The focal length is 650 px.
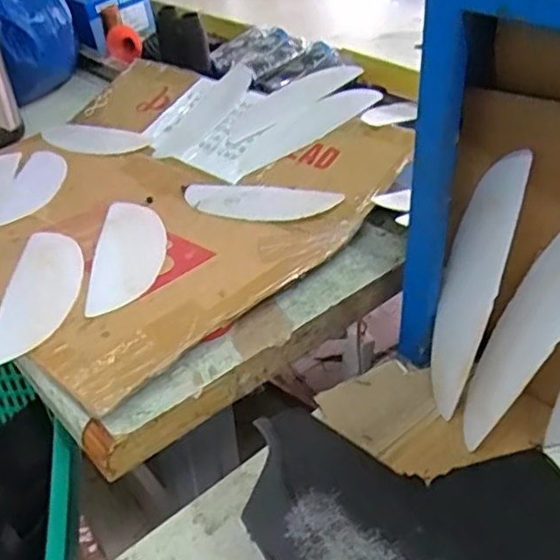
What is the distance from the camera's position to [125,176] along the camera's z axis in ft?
2.694

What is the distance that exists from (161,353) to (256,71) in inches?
20.73

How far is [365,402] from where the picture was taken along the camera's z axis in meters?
0.580

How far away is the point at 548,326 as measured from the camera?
50.1 cm

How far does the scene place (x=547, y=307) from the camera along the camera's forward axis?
1.679 feet

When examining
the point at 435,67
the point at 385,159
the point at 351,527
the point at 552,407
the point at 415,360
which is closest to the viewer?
the point at 351,527

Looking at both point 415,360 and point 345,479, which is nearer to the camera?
point 345,479

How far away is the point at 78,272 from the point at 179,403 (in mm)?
197

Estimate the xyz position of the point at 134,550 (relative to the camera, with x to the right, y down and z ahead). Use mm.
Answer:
(-110, 205, 492)

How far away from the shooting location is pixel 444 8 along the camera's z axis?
1.437 feet

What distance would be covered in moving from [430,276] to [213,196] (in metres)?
0.294

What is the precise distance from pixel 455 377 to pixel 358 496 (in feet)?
0.660

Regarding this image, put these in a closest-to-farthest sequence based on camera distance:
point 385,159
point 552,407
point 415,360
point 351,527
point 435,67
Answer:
1. point 351,527
2. point 435,67
3. point 552,407
4. point 415,360
5. point 385,159

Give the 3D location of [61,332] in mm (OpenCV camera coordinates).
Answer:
(-193, 46, 572)

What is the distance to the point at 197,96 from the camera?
3.005 ft

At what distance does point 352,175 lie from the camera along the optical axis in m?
0.752

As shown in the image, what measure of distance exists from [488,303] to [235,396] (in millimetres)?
228

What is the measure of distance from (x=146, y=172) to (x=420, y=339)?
16.40 inches

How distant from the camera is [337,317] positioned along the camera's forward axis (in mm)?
635

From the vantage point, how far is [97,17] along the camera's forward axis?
1.132 meters

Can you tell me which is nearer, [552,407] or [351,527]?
[351,527]

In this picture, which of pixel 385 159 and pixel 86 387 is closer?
pixel 86 387

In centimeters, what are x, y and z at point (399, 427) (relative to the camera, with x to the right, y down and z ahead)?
(10.3, 12.7, 56.4)
